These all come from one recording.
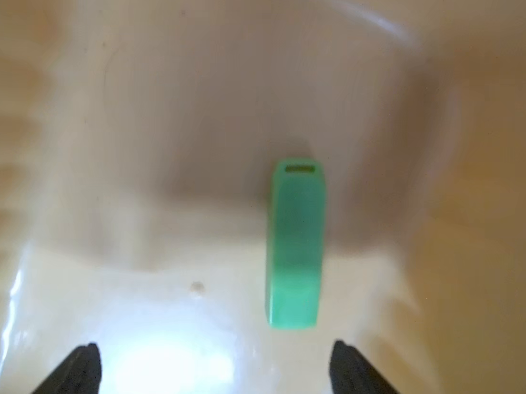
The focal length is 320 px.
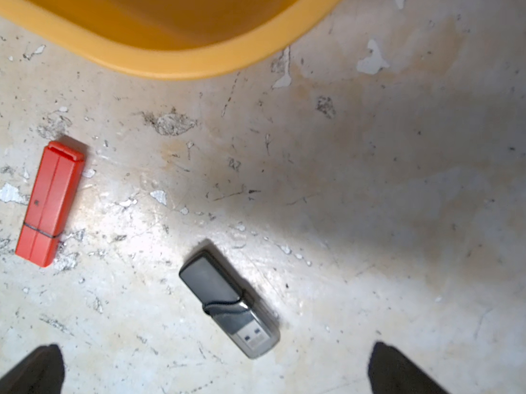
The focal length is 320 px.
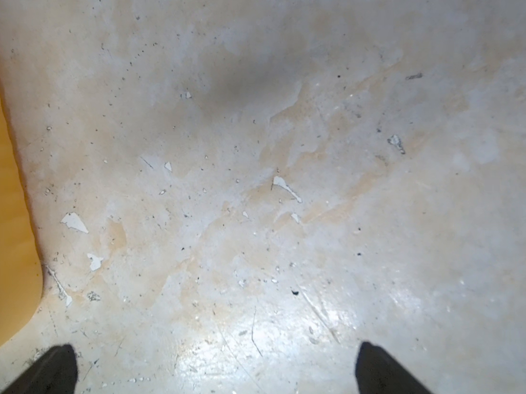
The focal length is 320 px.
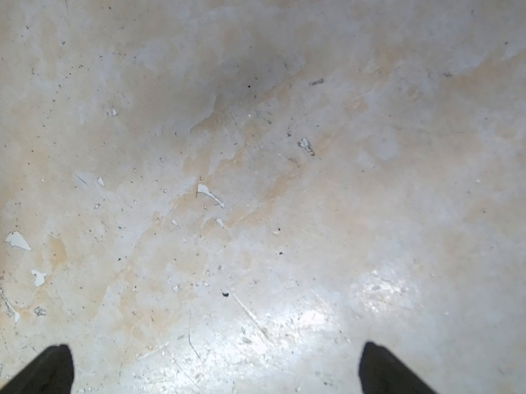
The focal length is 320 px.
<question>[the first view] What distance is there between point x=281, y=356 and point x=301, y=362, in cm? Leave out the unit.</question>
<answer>0.9</answer>
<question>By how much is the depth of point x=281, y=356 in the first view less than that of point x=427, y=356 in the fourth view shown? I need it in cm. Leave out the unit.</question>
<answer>6.9</answer>
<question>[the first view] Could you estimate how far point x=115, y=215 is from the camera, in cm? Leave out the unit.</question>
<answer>11.4</answer>
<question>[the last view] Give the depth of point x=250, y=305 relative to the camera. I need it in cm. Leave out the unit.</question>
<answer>20.5</answer>
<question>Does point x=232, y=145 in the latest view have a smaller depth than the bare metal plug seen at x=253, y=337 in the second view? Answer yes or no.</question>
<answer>No.</answer>
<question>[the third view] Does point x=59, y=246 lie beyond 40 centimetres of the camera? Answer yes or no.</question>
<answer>No.</answer>
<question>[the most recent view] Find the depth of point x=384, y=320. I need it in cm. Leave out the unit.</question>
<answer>20.5</answer>
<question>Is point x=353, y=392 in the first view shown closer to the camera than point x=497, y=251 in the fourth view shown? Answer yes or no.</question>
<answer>Yes.</answer>
